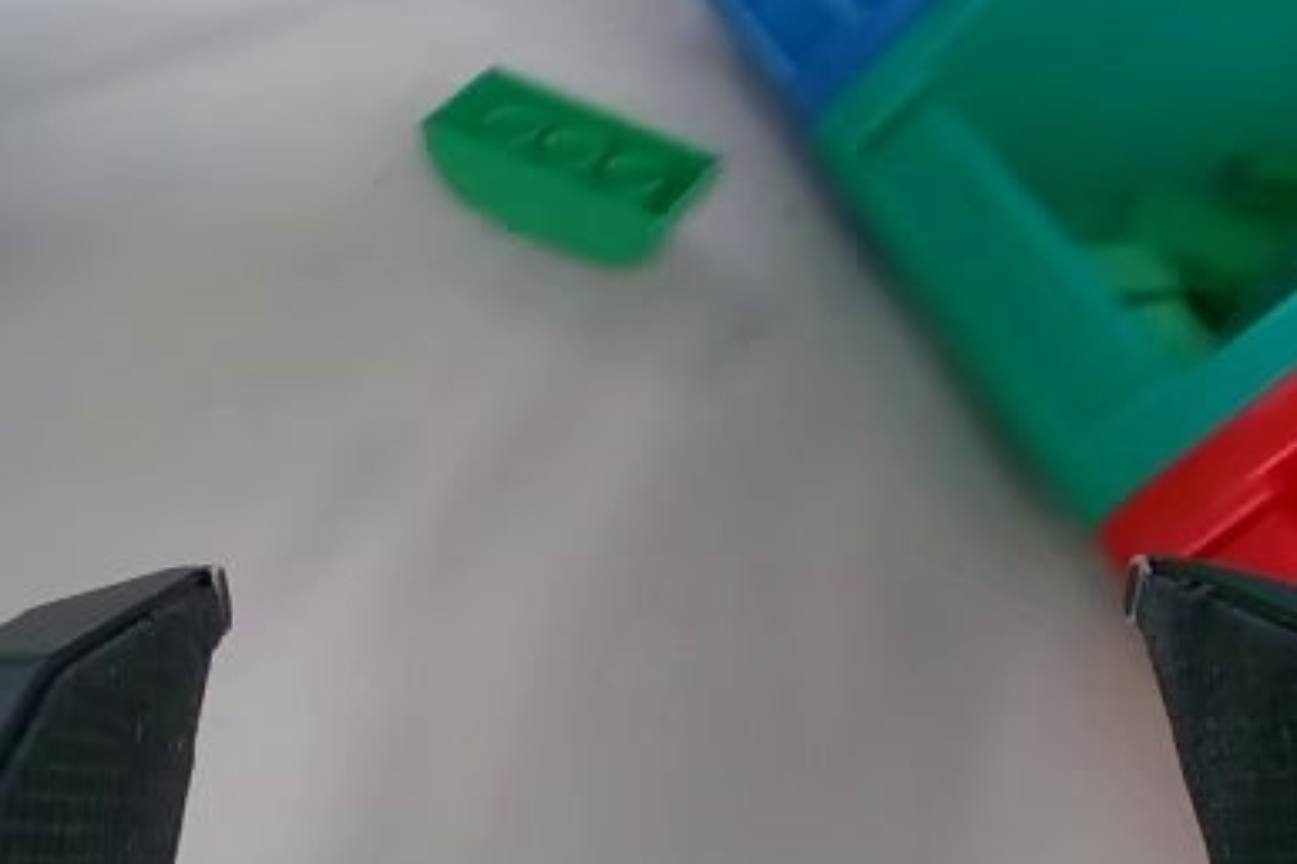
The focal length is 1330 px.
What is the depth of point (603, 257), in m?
0.30
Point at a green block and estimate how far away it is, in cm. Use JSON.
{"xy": [593, 183], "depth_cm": 29.1}
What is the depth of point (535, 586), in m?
0.25
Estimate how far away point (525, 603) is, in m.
0.25
